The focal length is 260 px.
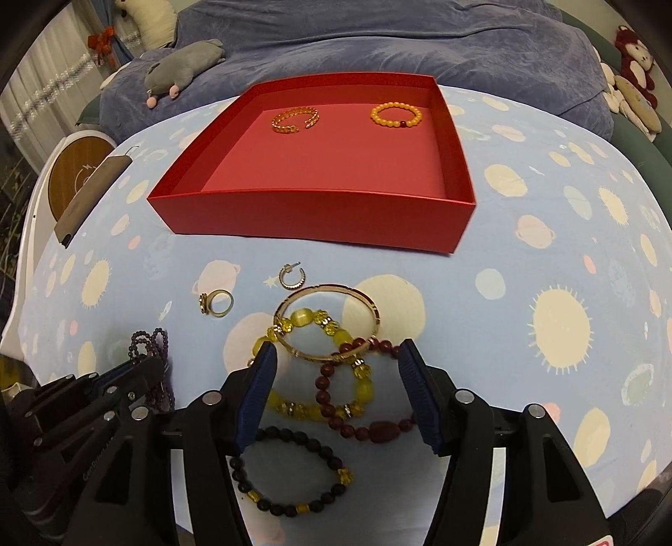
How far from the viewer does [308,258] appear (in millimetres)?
180

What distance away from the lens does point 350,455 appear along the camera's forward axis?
0.121 m

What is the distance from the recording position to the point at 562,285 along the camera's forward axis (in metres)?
0.146

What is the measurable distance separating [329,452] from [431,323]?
3.81 inches

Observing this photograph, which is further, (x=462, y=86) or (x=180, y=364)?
(x=462, y=86)

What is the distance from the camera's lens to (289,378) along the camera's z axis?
0.144m

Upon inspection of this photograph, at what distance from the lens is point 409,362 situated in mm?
102

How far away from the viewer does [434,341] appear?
14.6 centimetres

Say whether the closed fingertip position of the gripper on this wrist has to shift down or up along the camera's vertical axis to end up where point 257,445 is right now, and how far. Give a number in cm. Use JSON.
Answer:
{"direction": "down", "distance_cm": 5.8}

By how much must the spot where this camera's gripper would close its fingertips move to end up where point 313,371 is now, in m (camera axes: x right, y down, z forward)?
(-0.015, 0.015, 0.016)

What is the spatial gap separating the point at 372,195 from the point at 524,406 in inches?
6.22

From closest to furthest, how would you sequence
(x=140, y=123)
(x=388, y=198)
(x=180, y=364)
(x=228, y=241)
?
(x=388, y=198), (x=180, y=364), (x=228, y=241), (x=140, y=123)

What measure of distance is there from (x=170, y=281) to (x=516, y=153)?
1.240 feet

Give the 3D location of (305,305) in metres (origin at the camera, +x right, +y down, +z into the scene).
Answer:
(-0.021, 0.015, 0.165)

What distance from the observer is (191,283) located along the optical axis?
18.4 centimetres

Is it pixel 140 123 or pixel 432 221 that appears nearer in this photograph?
pixel 432 221

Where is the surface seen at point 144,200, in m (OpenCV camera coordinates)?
(-0.251, -0.106, 0.257)

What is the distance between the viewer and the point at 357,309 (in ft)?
0.529

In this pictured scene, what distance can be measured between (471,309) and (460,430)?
0.104 metres

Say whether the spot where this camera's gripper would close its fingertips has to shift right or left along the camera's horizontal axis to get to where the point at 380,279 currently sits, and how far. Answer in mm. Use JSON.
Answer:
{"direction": "right", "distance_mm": 27}

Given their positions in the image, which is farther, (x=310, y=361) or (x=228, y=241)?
(x=228, y=241)

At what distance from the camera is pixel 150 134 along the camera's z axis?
39.1cm

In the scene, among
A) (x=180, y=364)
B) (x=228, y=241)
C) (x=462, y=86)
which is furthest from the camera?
(x=462, y=86)

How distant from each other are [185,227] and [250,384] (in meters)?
0.171

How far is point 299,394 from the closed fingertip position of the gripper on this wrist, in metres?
0.037

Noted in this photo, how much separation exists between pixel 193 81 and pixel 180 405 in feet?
3.865

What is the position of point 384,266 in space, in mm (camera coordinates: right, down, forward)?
(31, -10, 173)
